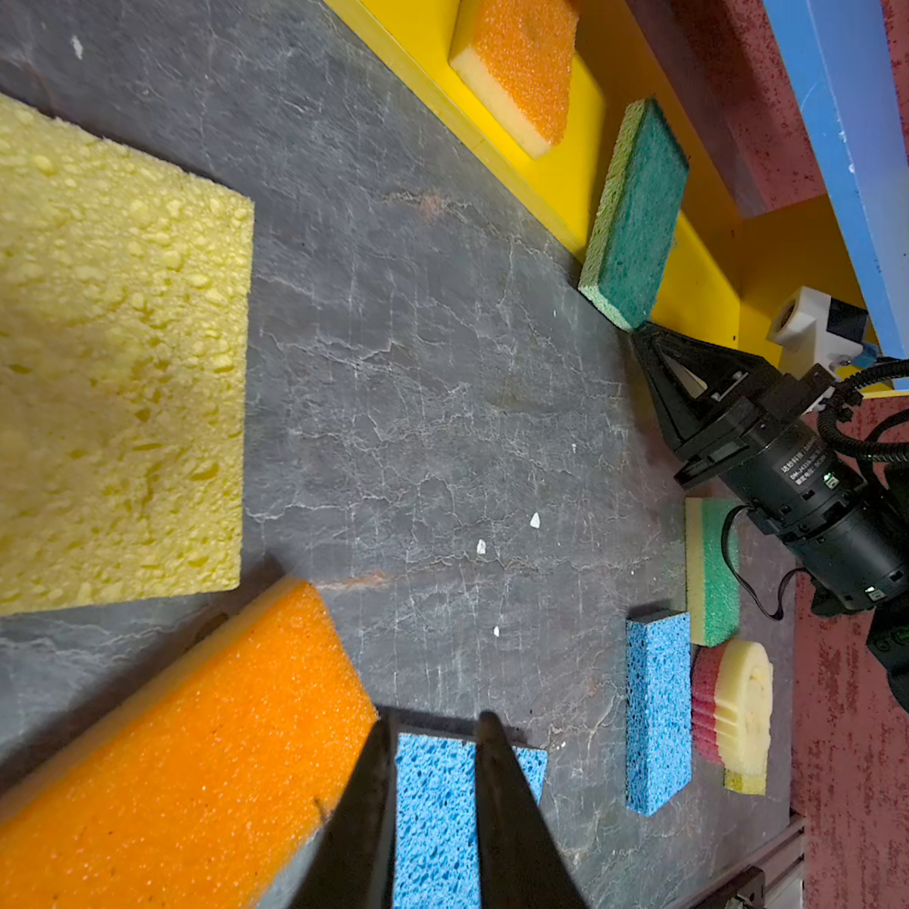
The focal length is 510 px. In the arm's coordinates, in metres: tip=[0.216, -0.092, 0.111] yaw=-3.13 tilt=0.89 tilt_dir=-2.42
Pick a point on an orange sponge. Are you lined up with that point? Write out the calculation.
Orange sponge: pixel (510, 58)
Spot straight below the gripper: (233, 641)
Offset right in the picture ≈ 0.121 m
Offset up in the picture ≈ 0.237 m
Picture right, in the arm's axes = (cos(yaw), sin(yaw)) = (cos(-3.13), sin(-3.13)) = (-1.000, -0.012)
Picture up, in the arm's axes = (-sin(yaw), cos(yaw)) = (0.012, -1.000)
Move = offset right × picture right + offset up × picture up = 0.121 × (-1.000, -0.012) + 0.237 × (0.012, -1.000) = (-0.118, -0.238) m
Goal = tip + move = (0.216, -0.092) + (-0.118, -0.238) = (0.098, -0.330) m
Distance to move = √((-0.118)² + (-0.238)²) = 0.266 m
Lined up (within 0.02 m)? 0.266 ≥ 0.02, so no
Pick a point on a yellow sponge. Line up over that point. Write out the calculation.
Yellow sponge: pixel (81, 408)
Spot straight below the gripper: (233, 641)
Offset right in the picture ≈ -0.041 m
Offset up in the picture ≈ 0.064 m
Picture right, in the arm's axes = (cos(yaw), sin(yaw)) = (cos(-3.13), sin(-3.13)) = (-1.000, -0.012)
Picture up, in the arm's axes = (-sin(yaw), cos(yaw)) = (0.012, -1.000)
Move = offset right × picture right + offset up × picture up = -0.041 × (-1.000, -0.012) + 0.064 × (0.012, -1.000) = (0.042, -0.064) m
Goal = tip + move = (0.216, -0.092) + (0.042, -0.064) = (0.258, -0.156) m
Distance to move = √(0.042² + (-0.064)²) = 0.077 m
Lined up before the move (within 0.02 m)? 0.077 ≥ 0.02, so no
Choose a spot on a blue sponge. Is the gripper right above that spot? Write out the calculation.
Blue sponge: pixel (657, 736)
Spot straight below the gripper: (233, 641)
Offset right in the picture ≈ 0.302 m
Offset up in the picture ≈ -0.120 m
Picture right, in the arm's axes = (cos(yaw), sin(yaw)) = (cos(-3.13), sin(-3.13)) = (-1.000, -0.012)
Picture up, in the arm's axes = (-sin(yaw), cos(yaw)) = (0.012, -1.000)
Move = offset right × picture right + offset up × picture up = 0.302 × (-1.000, -0.012) + (-0.120) × (0.012, -1.000) = (-0.303, 0.116) m
Goal = tip + move = (0.216, -0.092) + (-0.303, 0.116) = (-0.087, 0.024) m
Distance to move = √((-0.303)² + 0.116²) = 0.324 m
Lined up (within 0.02 m)? 0.324 ≥ 0.02, so no
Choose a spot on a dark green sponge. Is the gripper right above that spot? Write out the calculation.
Dark green sponge: pixel (632, 238)
Spot straight below the gripper: (233, 641)
Offset right in the picture ≈ 0.245 m
Offset up in the picture ≈ 0.194 m
Picture right, in the arm's axes = (cos(yaw), sin(yaw)) = (cos(-3.13), sin(-3.13)) = (-1.000, -0.012)
Picture up, in the arm's axes = (-sin(yaw), cos(yaw)) = (0.012, -1.000)
Move = offset right × picture right + offset up × picture up = 0.245 × (-1.000, -0.012) + 0.194 × (0.012, -1.000) = (-0.243, -0.197) m
Goal = tip + move = (0.216, -0.092) + (-0.243, -0.197) = (-0.027, -0.289) m
Distance to move = √((-0.243)² + (-0.197)²) = 0.313 m
Lined up (within 0.02 m)? 0.313 ≥ 0.02, so no
